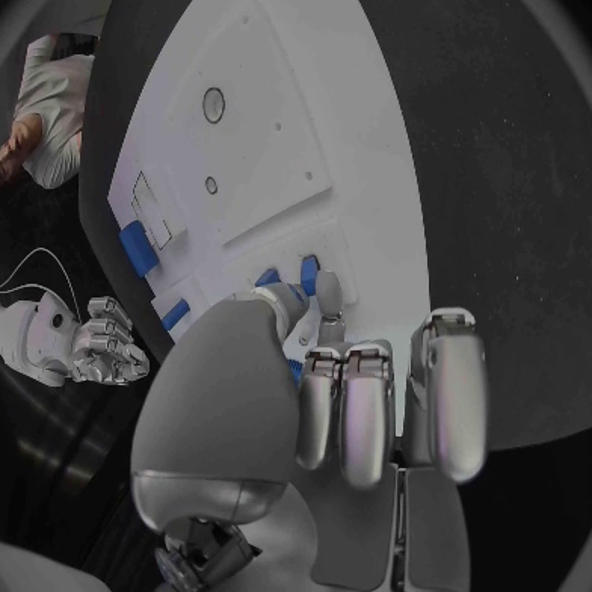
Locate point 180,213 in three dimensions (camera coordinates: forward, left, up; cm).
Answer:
(18.4, 11.6, 7.0)

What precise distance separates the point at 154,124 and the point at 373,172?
0.644 feet

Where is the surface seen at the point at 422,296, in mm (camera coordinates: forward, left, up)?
(123, -85, 1)

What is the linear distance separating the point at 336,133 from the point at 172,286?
9.86 inches

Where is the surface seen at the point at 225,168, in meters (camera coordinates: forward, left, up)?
(0.136, 0.051, 0.076)

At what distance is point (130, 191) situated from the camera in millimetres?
202

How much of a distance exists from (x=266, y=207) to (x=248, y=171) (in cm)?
2.4

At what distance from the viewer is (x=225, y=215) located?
0.510ft

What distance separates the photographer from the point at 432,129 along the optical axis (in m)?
0.083

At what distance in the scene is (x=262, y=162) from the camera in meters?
0.124

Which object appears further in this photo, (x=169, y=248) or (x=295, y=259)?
(x=169, y=248)

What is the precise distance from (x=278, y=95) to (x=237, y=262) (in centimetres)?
11.2

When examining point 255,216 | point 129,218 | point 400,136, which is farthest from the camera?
point 129,218

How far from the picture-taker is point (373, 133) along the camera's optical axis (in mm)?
96

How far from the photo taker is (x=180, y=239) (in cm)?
20.3

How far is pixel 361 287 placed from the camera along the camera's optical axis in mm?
142

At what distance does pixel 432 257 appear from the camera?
4.39 inches

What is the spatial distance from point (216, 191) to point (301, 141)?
7.6cm

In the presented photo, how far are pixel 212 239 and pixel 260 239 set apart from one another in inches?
2.22

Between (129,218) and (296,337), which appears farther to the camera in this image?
(129,218)

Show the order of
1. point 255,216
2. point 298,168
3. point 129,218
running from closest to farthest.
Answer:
point 298,168 < point 255,216 < point 129,218

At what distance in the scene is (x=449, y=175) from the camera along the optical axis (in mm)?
89

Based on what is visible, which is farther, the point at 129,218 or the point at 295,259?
the point at 129,218
